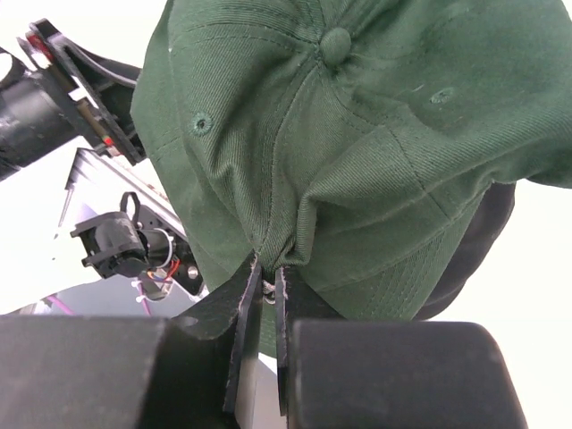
<question>The spot at pixel [33, 189] or the spot at pixel [338, 159]: which one is nearer the camera?</question>
<answer>The spot at pixel [338, 159]</answer>
<question>Out of the spot at pixel [205, 330] and the spot at pixel [423, 60], which is closer in?</question>
<answer>The spot at pixel [205, 330]</answer>
<question>how far away is the spot at pixel [293, 218] from the camera in this shot</question>
<answer>About 129mm</answer>
<question>From the camera, how far is the spot at pixel [441, 37]?</question>
<answer>About 126mm</answer>
<question>Estimate the distance from the camera to the spot at pixel [371, 186].</question>
<answer>About 117mm</answer>
